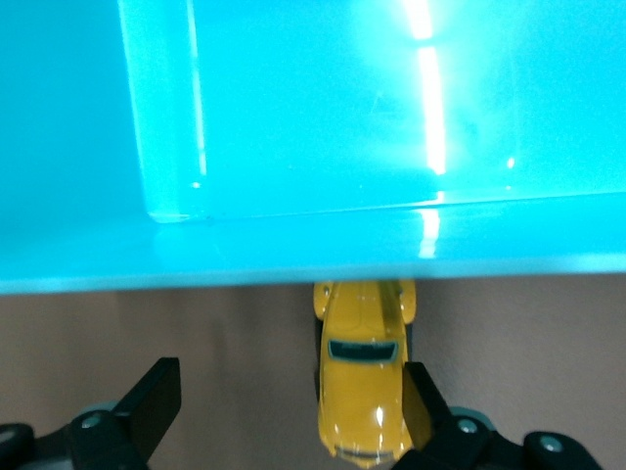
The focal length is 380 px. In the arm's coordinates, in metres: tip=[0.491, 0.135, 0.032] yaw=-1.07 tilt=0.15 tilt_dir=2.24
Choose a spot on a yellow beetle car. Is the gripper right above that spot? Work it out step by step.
Yellow beetle car: at (364, 317)
Spot straight below the gripper: (308, 345)
Offset right in the image ≈ 0.031 m
Offset up in the image ≈ 0.025 m
Image right, in the arm's axes = (cos(yaw), sin(yaw)) = (cos(-1.07), sin(-1.07)) = (0.480, -0.877)
Image up, in the arm's axes = (-sin(yaw), cos(yaw)) = (0.877, 0.480)
Move = offset right × image right + offset up × image up = 0.031 × (0.480, -0.877) + 0.025 × (0.877, 0.480) = (0.037, -0.015) m
New position = tip + move = (0.491, 0.135) + (0.037, -0.015) = (0.528, 0.120) m
Distance to move = √(0.037² + (-0.015)²) = 0.040 m
Lined up (within 0.02 m)? 0.040 ≥ 0.02, so no
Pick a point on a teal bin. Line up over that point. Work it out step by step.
Teal bin: at (199, 142)
Spot straight below the gripper: (308, 345)
Offset right in the image ≈ -0.055 m
Offset up in the image ≈ 0.109 m
Image right, in the arm's axes = (cos(yaw), sin(yaw)) = (cos(-1.07), sin(-1.07)) = (0.480, -0.877)
Image up, in the arm's axes = (-sin(yaw), cos(yaw)) = (0.877, 0.480)
Move = offset right × image right + offset up × image up = -0.055 × (0.480, -0.877) + 0.109 × (0.877, 0.480) = (0.069, 0.101) m
New position = tip + move = (0.491, 0.135) + (0.069, 0.101) = (0.560, 0.236) m
Distance to move = √(0.069² + 0.101²) = 0.122 m
Already lined up (within 0.02 m)? 0.122 ≥ 0.02, so no
